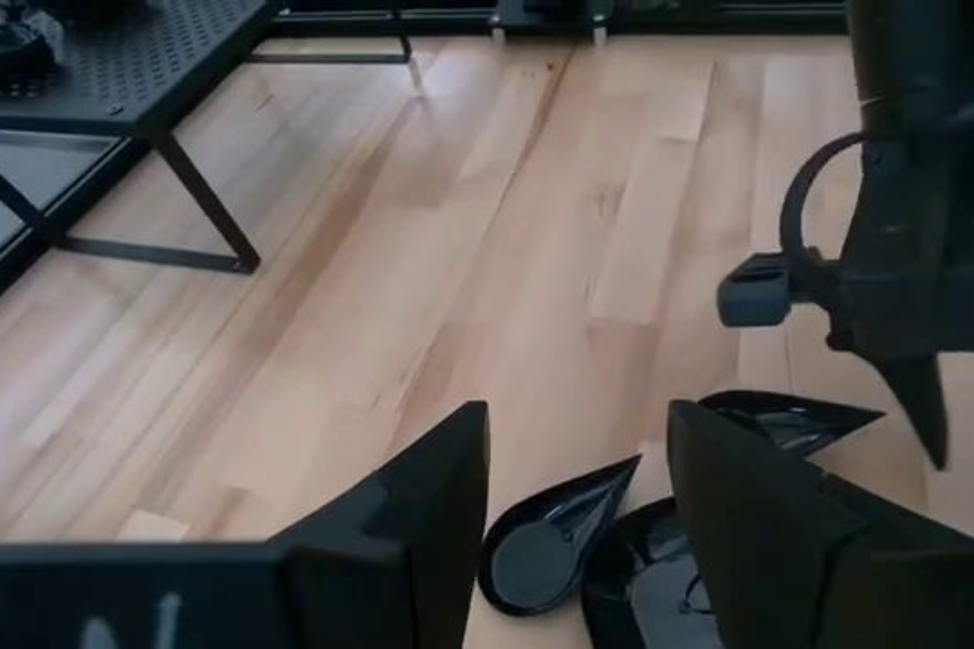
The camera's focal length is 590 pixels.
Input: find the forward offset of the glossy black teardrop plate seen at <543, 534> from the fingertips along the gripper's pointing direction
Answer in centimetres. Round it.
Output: 14 cm.
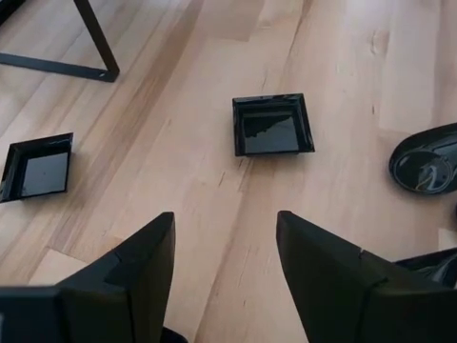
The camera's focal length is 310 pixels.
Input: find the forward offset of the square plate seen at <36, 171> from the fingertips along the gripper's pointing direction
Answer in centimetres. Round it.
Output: 17 cm.
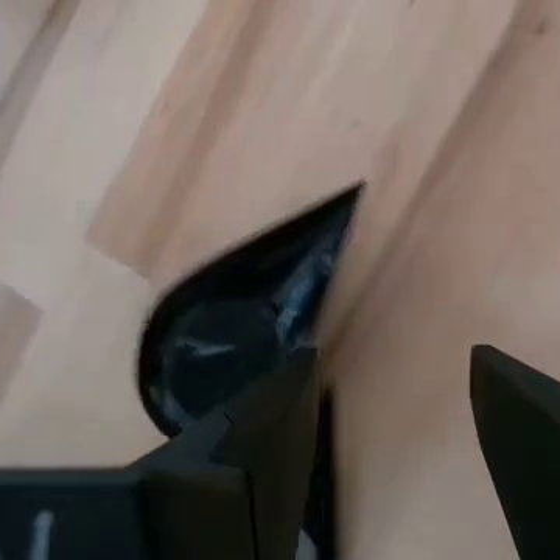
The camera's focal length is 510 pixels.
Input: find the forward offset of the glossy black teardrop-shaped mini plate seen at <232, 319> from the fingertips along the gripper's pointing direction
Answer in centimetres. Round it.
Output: 4 cm.
